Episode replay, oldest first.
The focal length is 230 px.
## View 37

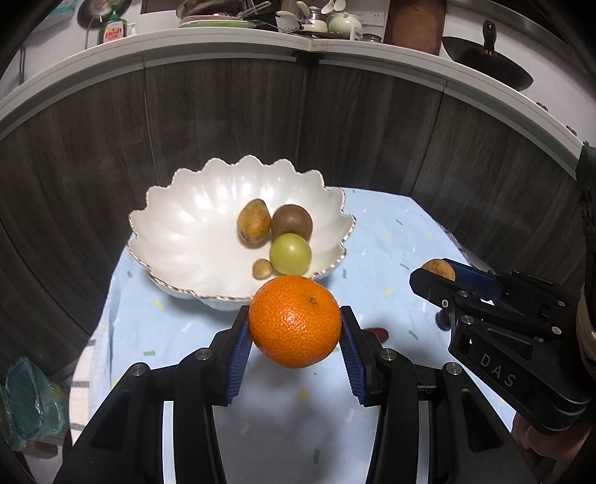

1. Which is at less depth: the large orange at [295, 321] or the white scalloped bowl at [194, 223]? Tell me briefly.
The large orange, it seems.
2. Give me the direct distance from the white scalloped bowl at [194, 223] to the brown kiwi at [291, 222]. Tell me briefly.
Somewhere around 15.5 cm.
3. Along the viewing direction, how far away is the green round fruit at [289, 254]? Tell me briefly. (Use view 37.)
Somewhere near 24.7 cm.
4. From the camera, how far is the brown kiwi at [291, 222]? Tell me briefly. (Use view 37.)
Depth: 27.8 cm.
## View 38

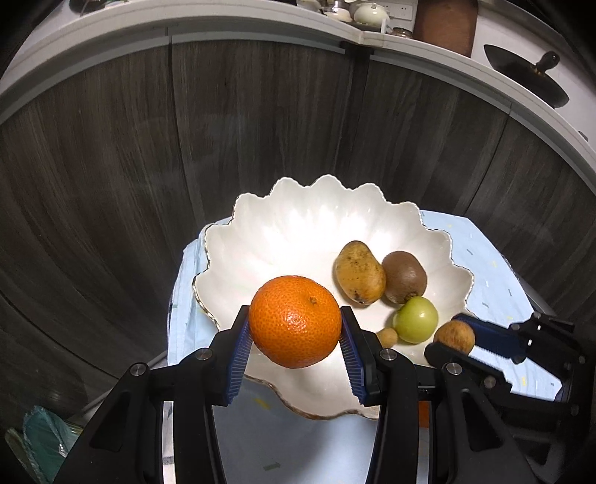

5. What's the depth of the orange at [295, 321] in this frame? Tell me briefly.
9.2 cm from the camera.
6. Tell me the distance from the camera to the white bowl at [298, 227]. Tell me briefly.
About 29.0 cm from the camera.
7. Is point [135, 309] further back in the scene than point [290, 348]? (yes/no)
Yes.
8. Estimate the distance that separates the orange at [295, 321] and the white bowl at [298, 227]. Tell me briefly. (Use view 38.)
Estimated: 20.8 cm.
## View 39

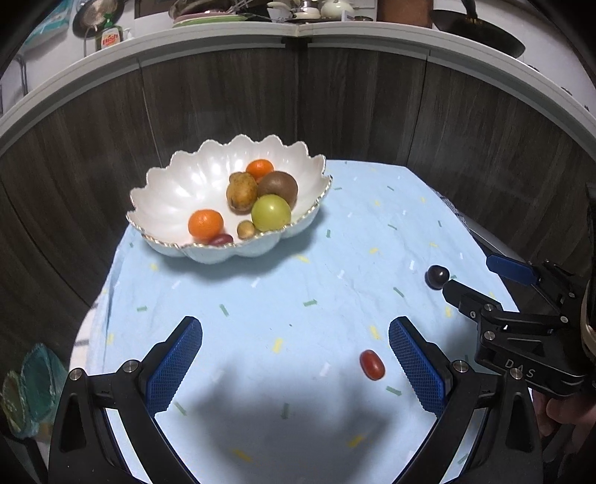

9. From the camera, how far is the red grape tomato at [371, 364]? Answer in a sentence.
That's 17.6 cm.
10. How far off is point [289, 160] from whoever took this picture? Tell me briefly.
36.2 cm.
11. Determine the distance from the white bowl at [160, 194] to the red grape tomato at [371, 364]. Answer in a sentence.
It comes to 36.3 cm.
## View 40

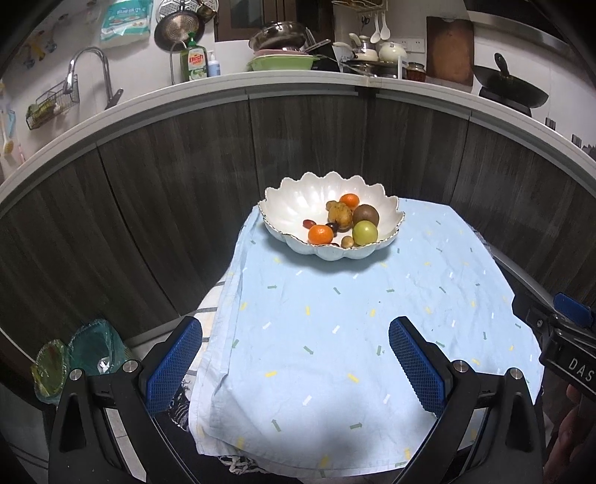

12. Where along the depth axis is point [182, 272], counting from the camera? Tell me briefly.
Maybe 66.3 cm.
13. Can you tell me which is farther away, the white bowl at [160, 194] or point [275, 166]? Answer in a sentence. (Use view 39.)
It's point [275, 166].
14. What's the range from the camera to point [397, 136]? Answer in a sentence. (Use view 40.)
I'd say 63.1 cm.
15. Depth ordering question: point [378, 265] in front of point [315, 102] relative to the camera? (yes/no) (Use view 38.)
Yes.
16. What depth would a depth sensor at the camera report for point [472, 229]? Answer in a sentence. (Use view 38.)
The depth is 37.0 cm.
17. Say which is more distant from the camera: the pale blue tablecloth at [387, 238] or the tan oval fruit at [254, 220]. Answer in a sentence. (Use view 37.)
The pale blue tablecloth is further away.
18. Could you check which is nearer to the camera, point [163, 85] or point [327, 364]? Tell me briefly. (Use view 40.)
Point [327, 364], I think.
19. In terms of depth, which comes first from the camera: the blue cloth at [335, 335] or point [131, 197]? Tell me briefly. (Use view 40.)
Closer: the blue cloth at [335, 335]
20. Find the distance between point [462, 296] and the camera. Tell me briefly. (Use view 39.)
Close to 12.8 cm.
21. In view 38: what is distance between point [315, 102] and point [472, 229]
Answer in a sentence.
It's about 43.3 cm.
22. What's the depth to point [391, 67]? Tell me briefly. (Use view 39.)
Approximately 34.7 cm.
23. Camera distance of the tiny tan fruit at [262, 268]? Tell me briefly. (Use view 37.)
About 25.8 cm.
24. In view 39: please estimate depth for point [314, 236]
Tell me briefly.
Approximately 30.1 cm.
